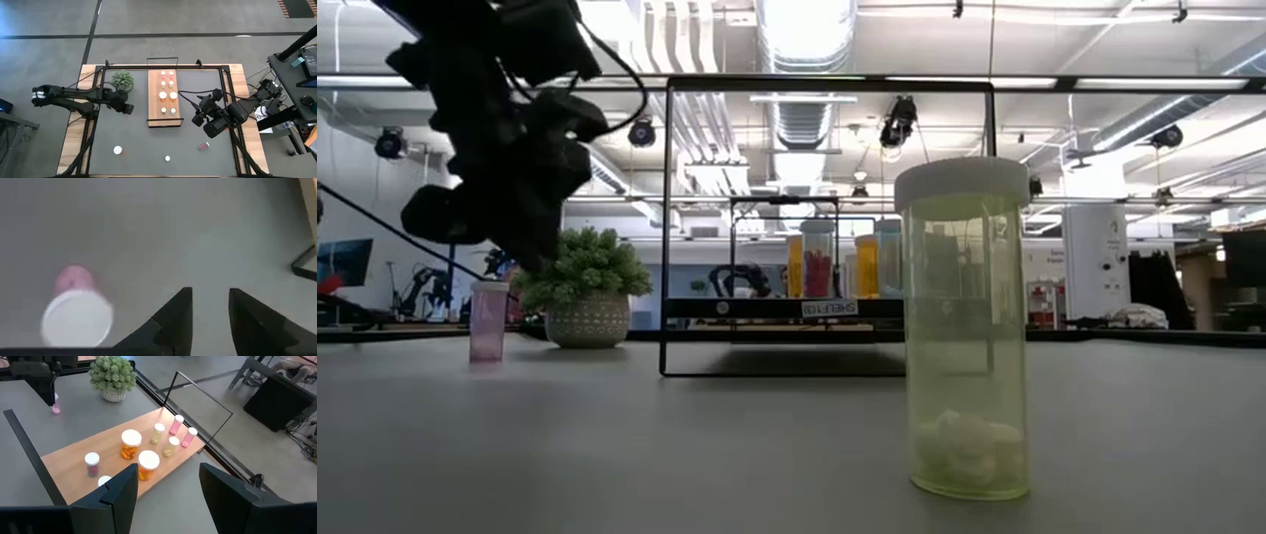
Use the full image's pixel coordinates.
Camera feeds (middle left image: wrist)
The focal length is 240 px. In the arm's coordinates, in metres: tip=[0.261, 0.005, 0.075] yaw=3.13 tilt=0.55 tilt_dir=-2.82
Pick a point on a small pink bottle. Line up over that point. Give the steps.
Small pink bottle: pixel (77, 314)
Where the gripper would land: (166, 273)
Error right in the picture ≈ -0.055 m
Error up in the picture ≈ -0.002 m
Picture right, in the arm's axes = (cos(yaw), sin(yaw)) = (cos(3.13), sin(3.13)) = (-1.000, 0.012)
Picture up, in the arm's axes = (-sin(yaw), cos(yaw)) = (-0.012, -1.000)
Move = error right × picture right + error up × picture up = -0.055 × (-1.000, 0.012) + (-0.002) × (-0.012, -1.000) = (0.055, 0.001) m
New position = tip + move = (0.261, 0.005) + (0.055, 0.001) = (0.316, 0.006) m
Length of the move = √(0.055² + 0.001²) = 0.055 m
Lined up already (within 0.02 m)? 0.055 ≥ 0.02, so no
